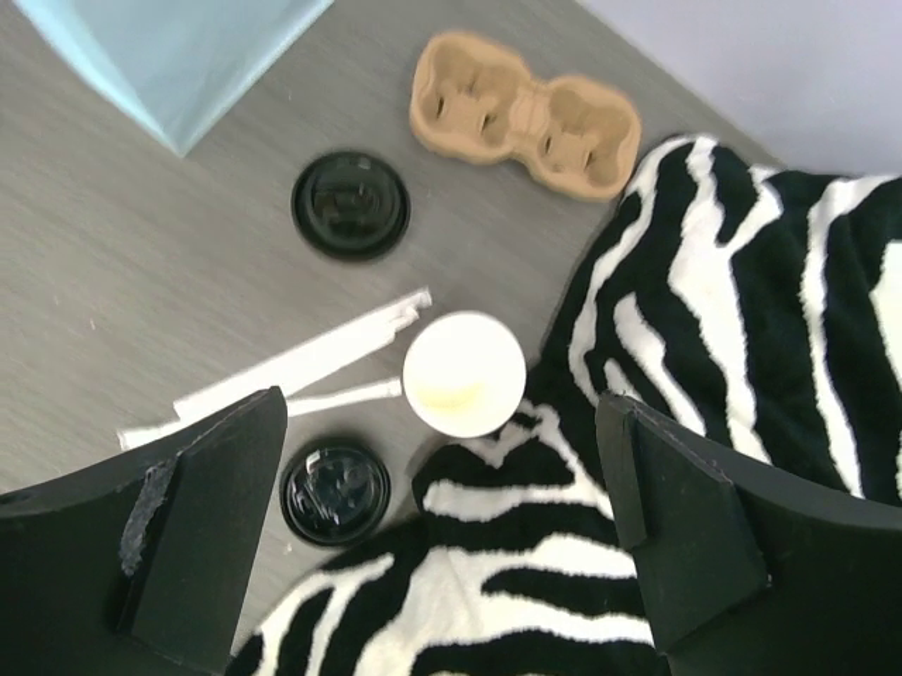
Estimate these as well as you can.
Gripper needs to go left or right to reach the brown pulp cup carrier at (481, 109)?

Right

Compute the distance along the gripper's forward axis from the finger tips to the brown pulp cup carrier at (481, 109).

42.2 cm

